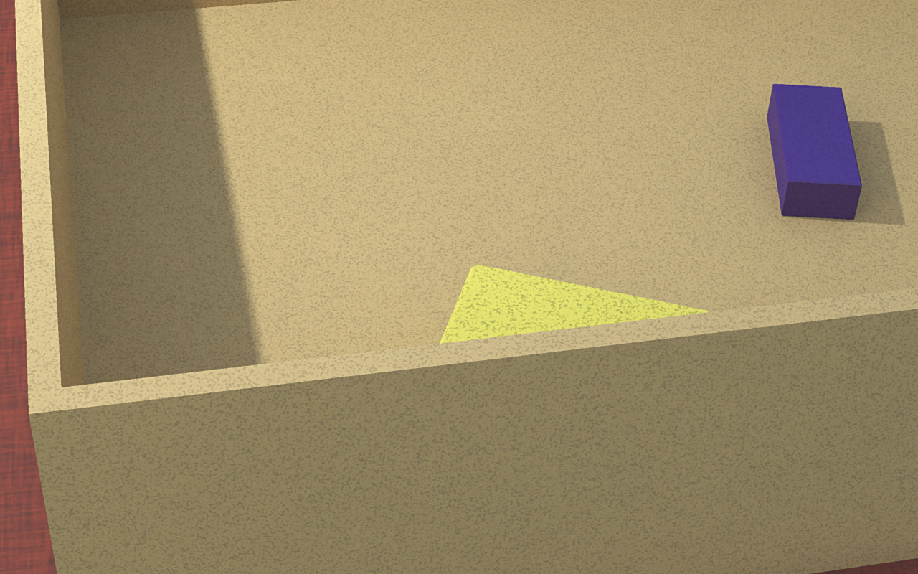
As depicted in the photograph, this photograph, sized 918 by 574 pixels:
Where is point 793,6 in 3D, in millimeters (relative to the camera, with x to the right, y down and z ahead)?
(168, -141, 877)

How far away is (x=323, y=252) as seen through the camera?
71.8 cm

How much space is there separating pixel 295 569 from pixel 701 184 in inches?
11.82

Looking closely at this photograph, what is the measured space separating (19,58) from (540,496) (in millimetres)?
239

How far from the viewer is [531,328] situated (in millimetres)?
635

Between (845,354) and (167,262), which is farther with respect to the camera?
(167,262)

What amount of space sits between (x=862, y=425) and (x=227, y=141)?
1.103 ft

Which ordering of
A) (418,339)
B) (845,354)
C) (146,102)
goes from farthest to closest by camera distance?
(146,102) → (418,339) → (845,354)

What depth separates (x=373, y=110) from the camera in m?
0.795

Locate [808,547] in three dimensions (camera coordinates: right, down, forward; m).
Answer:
(0.118, 0.088, 0.591)

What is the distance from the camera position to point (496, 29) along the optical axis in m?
0.851

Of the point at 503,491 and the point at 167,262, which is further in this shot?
the point at 167,262

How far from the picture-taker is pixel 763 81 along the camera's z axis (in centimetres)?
82.5

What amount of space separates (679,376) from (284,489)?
0.403ft

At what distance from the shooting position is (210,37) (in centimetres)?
83.7

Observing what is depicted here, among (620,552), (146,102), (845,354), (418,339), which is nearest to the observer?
(845,354)

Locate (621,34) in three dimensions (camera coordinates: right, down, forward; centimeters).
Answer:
(7.9, -12.3, 85.1)

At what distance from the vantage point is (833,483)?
22.48 inches

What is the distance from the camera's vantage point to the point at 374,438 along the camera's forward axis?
0.513 m

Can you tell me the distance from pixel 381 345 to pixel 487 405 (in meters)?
0.168

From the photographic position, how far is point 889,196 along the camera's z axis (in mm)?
760

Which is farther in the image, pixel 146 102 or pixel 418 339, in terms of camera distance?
pixel 146 102

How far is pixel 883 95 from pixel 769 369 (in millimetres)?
329
